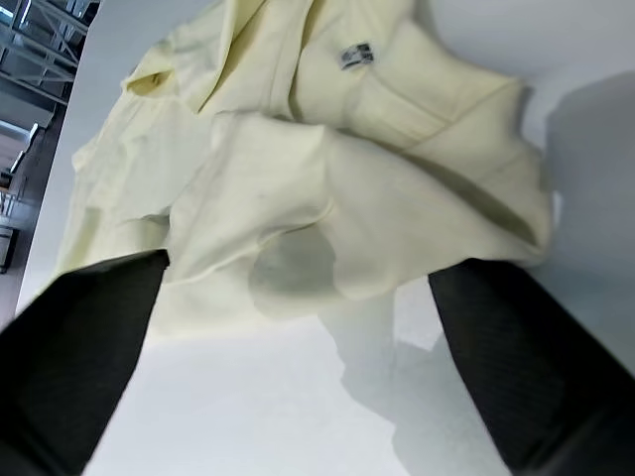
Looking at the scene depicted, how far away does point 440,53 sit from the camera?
0.362ft

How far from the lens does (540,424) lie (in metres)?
0.050

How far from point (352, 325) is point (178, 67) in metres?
0.234

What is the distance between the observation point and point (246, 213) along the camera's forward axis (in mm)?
144

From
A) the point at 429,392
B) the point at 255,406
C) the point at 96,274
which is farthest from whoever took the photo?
the point at 255,406

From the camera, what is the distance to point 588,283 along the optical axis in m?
0.079

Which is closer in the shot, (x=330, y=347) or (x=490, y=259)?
(x=490, y=259)

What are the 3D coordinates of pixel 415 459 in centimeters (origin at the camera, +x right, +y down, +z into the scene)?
(3.0, 6.5, 9.4)

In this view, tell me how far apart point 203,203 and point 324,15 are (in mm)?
114

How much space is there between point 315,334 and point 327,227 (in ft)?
0.143

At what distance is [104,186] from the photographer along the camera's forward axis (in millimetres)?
300

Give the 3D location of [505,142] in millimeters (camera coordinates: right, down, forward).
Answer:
(51, -31, 83)

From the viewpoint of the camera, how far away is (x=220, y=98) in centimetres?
19.8

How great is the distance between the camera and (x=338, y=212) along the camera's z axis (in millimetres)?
111

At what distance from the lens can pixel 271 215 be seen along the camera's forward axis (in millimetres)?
134

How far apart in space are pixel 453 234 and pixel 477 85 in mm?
56

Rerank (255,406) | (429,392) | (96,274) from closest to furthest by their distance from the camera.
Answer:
(96,274)
(429,392)
(255,406)

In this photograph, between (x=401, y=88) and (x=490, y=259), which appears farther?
(x=401, y=88)

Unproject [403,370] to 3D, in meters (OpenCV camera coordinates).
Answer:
(0.028, 0.040, 0.103)

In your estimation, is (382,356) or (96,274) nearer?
(96,274)

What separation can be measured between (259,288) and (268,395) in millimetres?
52

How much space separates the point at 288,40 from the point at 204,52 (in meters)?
0.088

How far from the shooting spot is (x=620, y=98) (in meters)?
0.084
